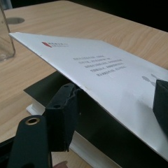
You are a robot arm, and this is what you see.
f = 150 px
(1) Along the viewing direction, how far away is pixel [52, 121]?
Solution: roughly 0.069 m
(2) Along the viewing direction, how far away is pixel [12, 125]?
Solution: roughly 0.173 m
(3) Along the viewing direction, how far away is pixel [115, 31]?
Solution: roughly 0.383 m
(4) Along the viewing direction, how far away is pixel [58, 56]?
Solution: roughly 0.109 m
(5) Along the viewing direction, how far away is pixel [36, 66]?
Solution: roughly 0.255 m
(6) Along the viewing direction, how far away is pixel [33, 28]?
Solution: roughly 0.369 m
